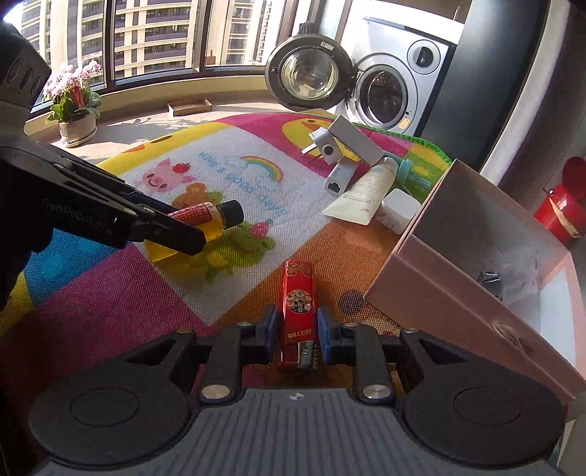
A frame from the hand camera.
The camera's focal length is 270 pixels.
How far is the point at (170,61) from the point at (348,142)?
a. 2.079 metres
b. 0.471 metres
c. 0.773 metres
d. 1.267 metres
a.
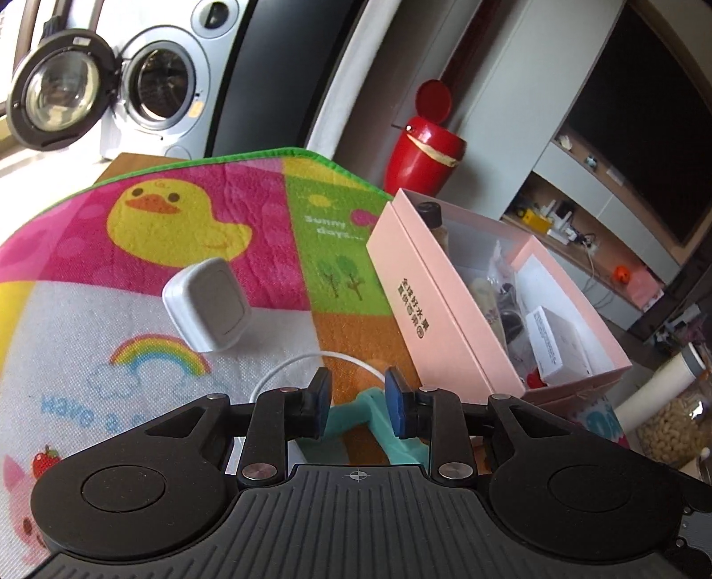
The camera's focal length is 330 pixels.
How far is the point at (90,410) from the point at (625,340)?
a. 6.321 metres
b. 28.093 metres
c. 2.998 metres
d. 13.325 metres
c.
